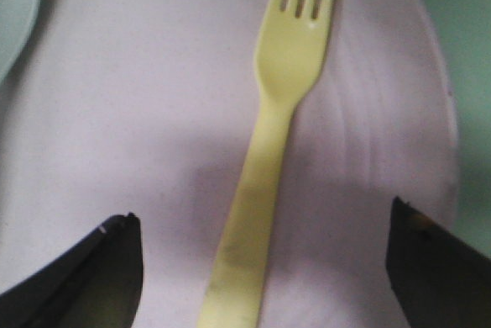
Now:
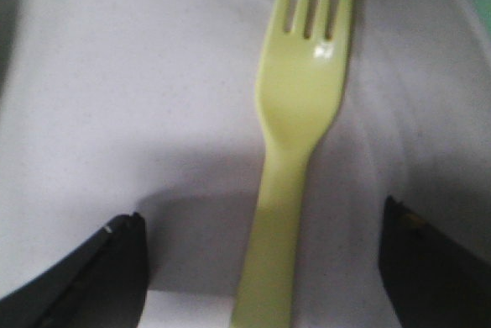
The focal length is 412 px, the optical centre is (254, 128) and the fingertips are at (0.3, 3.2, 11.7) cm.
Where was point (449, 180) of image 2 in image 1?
[400, 136]
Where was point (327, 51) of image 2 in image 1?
[313, 28]
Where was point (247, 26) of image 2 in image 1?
[251, 4]
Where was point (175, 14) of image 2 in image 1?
out of view
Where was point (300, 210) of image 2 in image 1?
[282, 159]
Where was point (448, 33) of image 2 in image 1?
[403, 19]
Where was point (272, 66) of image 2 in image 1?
[270, 36]
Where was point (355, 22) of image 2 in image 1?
[335, 7]
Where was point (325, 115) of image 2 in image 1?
[309, 76]
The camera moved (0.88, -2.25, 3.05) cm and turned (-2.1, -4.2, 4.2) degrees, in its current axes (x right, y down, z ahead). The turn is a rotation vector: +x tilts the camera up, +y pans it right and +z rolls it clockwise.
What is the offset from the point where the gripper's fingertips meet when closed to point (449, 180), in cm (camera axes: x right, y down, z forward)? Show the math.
Same point in image 1: (400, 136)
Lens distortion: small
Without the rotation = (400, 136) rotated by (2.1, 4.2, -4.2) degrees = (435, 109)
Shift in y = 109 - 180 = -71 px
Pixels from centre = 109 - 128 = -19 px
Depth = (focal length * move down - pixels from centre * move ahead) / shift = (412 * (-2.25) - (-19) * 3.05) / (-71) = (-927 - (-57.95)) / (-71) = -869.05 / (-71) = 12.2 cm
Right of the camera = (x - centre x) * depth / focal length = (449 - 254) * 12.2 / 412 = 5.8 cm
Down from the camera = (y - centre y) * depth / focal length = (180 - 128) * 12.2 / 412 = 1.5 cm
From the fingertips = (right, down, depth) - fingertips = (5.8, 1.5, 12.2) - (0.3, 3.2, 11.7) = (5.5, -1.7, 0.5) cm
Would the fingertips close on that exact spot? no
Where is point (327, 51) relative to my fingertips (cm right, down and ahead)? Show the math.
Same point in image 1: (313, 28)
Lens distortion: small
Without the rotation = (313, 28) rotated by (2.1, 4.2, -4.2) degrees = (337, 5)
Shift in y = 5 - 51 = -46 px
Pixels from centre = 5 - 128 = -123 px
Depth = (focal length * move down - pixels from centre * move ahead) / shift = (412 * (-2.25) - (-123) * 3.05) / (-46) = (-927 - (-375.15)) / (-46) = -551.85 / (-46) = 12.0 cm
Right of the camera = (x - centre x) * depth / focal length = (327 - 254) * 12.0 / 412 = 2.1 cm
Down from the camera = (y - centre y) * depth / focal length = (51 - 128) * 12.0 / 412 = -2.2 cm
From the fingertips = (right, down, depth) - fingertips = (2.1, -2.2, 12.0) - (0.3, 3.2, 11.7) = (1.8, -5.4, 0.3) cm
Would the fingertips close on that exact spot? no
